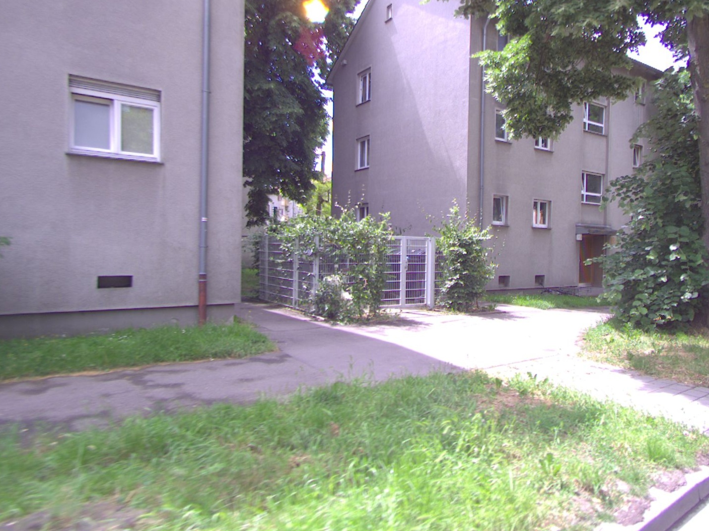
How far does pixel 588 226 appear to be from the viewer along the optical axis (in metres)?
18.3

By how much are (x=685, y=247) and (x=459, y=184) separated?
854cm

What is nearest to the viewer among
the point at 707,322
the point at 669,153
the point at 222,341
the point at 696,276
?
the point at 222,341

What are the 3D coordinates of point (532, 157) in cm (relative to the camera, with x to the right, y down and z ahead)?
(633, -369, 1701)

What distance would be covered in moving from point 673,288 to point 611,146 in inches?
526

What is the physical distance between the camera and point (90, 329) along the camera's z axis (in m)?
7.33

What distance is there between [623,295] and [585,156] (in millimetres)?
11989

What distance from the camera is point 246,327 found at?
297 inches

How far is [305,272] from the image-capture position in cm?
1083

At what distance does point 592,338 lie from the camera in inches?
304

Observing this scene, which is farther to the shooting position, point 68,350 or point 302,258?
point 302,258

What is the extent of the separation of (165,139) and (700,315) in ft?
31.4

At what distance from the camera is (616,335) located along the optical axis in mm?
7786

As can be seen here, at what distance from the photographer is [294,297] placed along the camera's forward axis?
11.2m

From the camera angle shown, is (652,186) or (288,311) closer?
(652,186)

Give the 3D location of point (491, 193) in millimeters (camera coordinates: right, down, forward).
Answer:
(4560, -2301, 16030)

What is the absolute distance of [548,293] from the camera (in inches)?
629

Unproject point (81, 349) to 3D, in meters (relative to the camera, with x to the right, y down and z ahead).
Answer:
(-3.01, 0.90, 5.71)

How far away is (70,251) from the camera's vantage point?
715cm

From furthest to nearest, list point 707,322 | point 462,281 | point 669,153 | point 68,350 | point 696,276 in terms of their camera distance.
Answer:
point 462,281, point 669,153, point 707,322, point 696,276, point 68,350

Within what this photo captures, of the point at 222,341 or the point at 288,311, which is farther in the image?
the point at 288,311

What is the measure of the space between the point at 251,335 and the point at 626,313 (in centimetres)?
720

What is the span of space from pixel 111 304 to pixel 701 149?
33.1 ft
